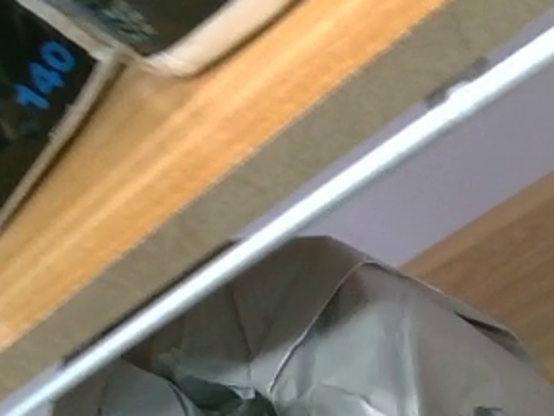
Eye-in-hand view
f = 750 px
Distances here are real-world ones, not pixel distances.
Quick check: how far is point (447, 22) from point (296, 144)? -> About 25 millimetres apart.
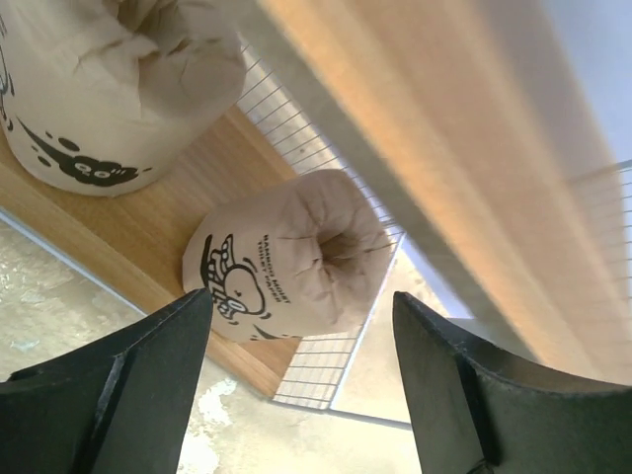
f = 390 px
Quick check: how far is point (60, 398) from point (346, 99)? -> About 70 millimetres apart.
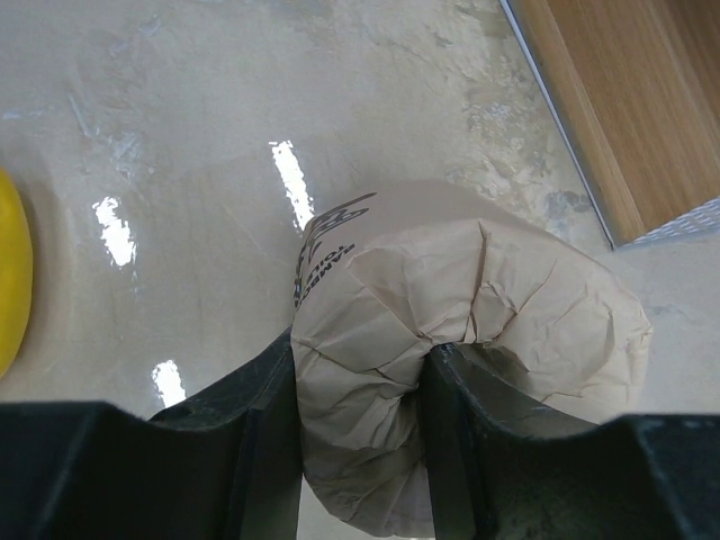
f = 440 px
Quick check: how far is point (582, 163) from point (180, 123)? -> About 250 millimetres apart.
